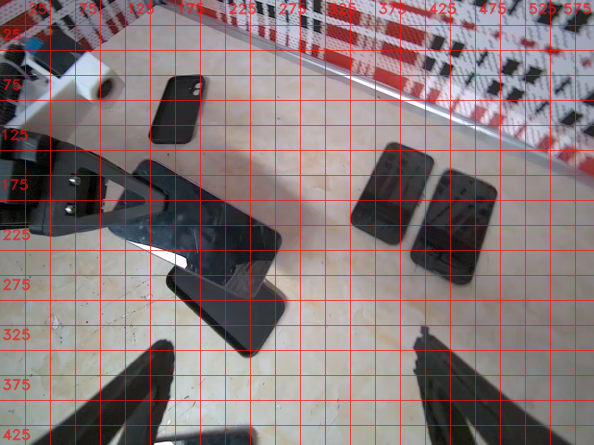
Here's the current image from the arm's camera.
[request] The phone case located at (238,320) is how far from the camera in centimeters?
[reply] 30.3
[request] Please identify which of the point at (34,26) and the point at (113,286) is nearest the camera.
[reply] point at (113,286)
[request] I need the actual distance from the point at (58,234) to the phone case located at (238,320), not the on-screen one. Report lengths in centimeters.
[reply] 19.0
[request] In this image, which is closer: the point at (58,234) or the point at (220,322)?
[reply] point at (58,234)
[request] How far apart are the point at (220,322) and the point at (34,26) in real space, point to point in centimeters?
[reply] 69.3
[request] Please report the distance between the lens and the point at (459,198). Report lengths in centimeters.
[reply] 34.0
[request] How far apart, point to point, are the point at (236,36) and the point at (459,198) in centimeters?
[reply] 55.4
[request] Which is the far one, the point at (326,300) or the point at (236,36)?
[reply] point at (236,36)
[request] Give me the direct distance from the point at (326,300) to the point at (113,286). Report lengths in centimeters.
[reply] 28.2
